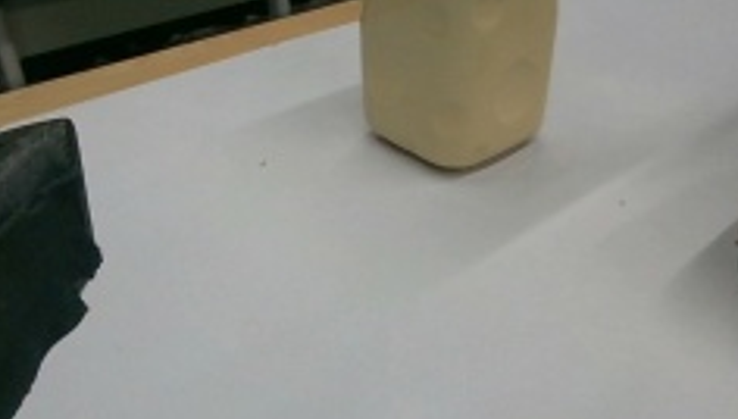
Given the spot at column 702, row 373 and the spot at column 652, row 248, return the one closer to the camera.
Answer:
The spot at column 702, row 373.
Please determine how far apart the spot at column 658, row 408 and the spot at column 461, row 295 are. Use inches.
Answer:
3.3 inches.
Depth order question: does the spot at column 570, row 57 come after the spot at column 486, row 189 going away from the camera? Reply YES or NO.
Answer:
YES.
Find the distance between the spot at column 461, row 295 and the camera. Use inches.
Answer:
11.0 inches.
